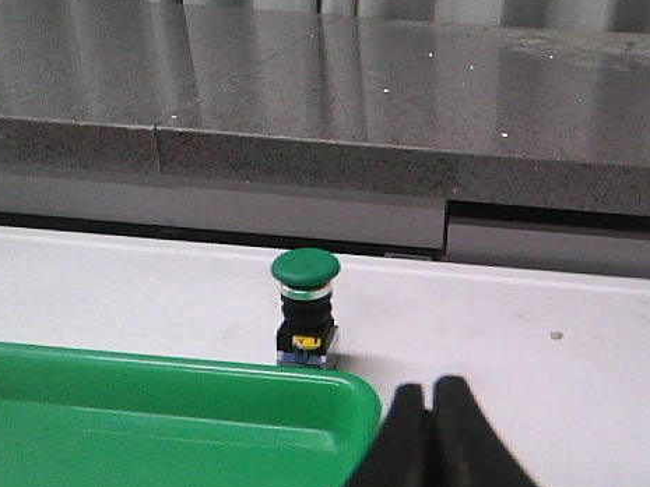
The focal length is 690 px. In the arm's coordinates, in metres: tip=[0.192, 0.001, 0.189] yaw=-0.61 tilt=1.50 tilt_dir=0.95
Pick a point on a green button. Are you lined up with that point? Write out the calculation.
Green button: at (306, 267)
Going straight down, the gripper lands: below the picture
Error right in the picture: about -0.066 m
Error up in the picture: about 0.249 m
Picture right, in the arm's axes = (cos(yaw), sin(yaw)) = (cos(-0.61), sin(-0.61)) = (0.820, -0.573)
Picture up, in the arm's axes = (-sin(yaw), cos(yaw)) = (0.573, 0.820)
Move = error right * picture right + error up * picture up = -0.066 * (0.820, -0.573) + 0.249 * (0.573, 0.820) = (0.089, 0.242) m
New position = tip + move = (0.192, 0.001) + (0.089, 0.242) = (0.281, 0.243) m
Length of the move = sqrt(0.089^2 + 0.242^2) = 0.258 m
Lined up (within 0.02 m)? 0.258 >= 0.02, so no
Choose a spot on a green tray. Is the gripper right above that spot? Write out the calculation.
Green tray: at (141, 473)
Going straight down, the gripper lands: below the picture
Error right in the picture: about -0.134 m
Error up in the picture: about 0.170 m
Picture right, in the arm's axes = (cos(yaw), sin(yaw)) = (cos(-0.61), sin(-0.61)) = (0.820, -0.573)
Picture up, in the arm's axes = (-sin(yaw), cos(yaw)) = (0.573, 0.820)
Move = error right * picture right + error up * picture up = -0.134 * (0.820, -0.573) + 0.170 * (0.573, 0.820) = (-0.012, 0.216) m
New position = tip + move = (0.192, 0.001) + (-0.012, 0.216) = (0.180, 0.217) m
Length of the move = sqrt((-0.012)^2 + 0.216^2) = 0.216 m
Lined up (within 0.02 m)? 0.216 >= 0.02, so no
